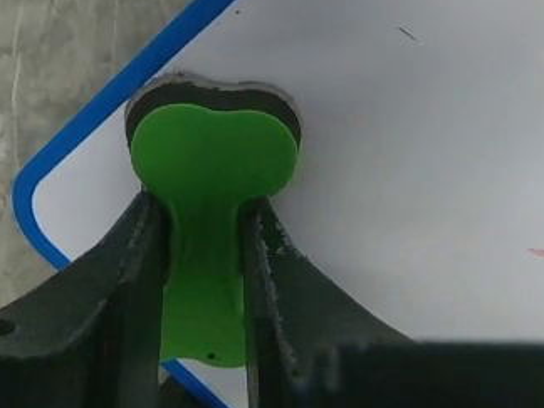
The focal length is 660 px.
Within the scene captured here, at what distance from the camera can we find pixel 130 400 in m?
0.095

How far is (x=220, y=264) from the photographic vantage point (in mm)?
148

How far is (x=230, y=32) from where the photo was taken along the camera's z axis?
14.0cm

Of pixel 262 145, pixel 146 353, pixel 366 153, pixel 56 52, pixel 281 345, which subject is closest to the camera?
pixel 281 345

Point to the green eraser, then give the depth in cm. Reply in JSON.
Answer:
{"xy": [209, 165], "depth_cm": 13.4}

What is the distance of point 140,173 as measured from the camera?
0.134 meters

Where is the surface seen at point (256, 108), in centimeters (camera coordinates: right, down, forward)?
(-0.3, -1.9, 13.2)

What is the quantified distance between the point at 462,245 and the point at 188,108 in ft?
0.292

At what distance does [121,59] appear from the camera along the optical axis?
19.9 cm

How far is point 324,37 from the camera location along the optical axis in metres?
0.141

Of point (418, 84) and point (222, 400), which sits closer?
point (418, 84)

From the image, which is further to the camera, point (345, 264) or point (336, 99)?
point (345, 264)

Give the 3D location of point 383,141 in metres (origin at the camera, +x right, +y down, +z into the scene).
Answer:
(0.027, -0.015, 0.162)

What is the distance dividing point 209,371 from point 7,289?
2.64 inches

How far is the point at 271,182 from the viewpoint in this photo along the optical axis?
0.138 m

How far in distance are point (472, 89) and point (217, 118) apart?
6.2 centimetres

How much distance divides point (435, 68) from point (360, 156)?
3.0cm

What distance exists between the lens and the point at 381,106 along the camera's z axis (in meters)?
0.155
